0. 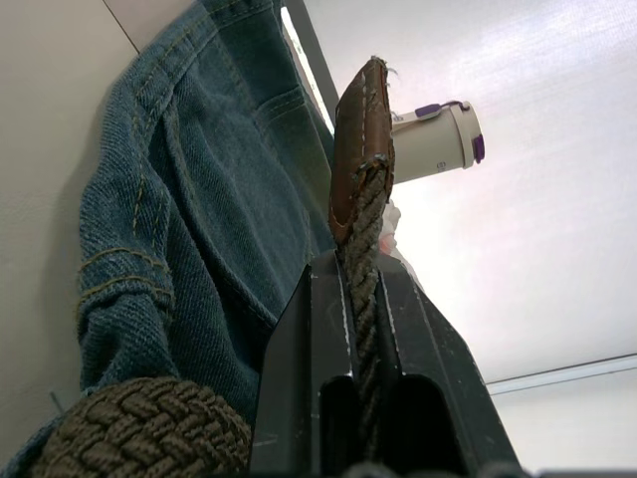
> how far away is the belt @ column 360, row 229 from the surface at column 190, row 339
2.6 in.
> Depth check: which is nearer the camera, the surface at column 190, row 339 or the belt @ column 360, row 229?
The belt @ column 360, row 229.
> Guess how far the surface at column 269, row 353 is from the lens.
2.5 in.
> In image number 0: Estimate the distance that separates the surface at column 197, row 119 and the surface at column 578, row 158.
37.1 in.
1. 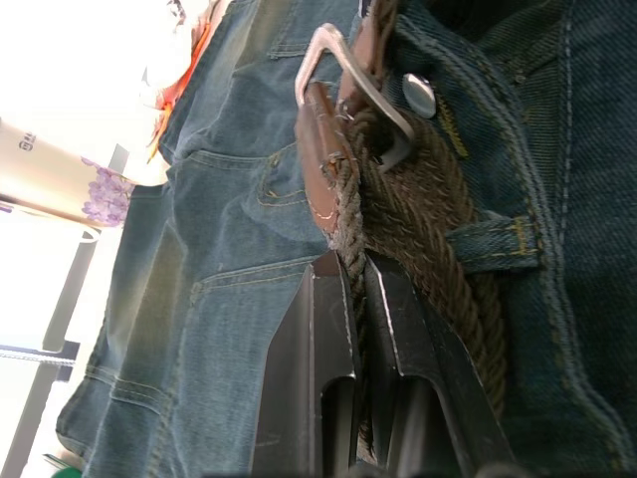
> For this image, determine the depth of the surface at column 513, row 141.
4.3 in.
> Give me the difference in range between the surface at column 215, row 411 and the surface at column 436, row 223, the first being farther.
4.1 in.
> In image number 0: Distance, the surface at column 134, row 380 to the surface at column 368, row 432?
1.8 in.
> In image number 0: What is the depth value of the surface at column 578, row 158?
33.9 in.
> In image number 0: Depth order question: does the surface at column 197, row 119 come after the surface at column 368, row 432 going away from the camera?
Yep.
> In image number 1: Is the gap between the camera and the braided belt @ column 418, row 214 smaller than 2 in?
Nope.
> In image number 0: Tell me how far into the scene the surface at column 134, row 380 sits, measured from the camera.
2.9 in.
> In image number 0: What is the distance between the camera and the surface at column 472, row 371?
2.4 in.
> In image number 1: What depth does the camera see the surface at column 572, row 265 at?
3.7 in.
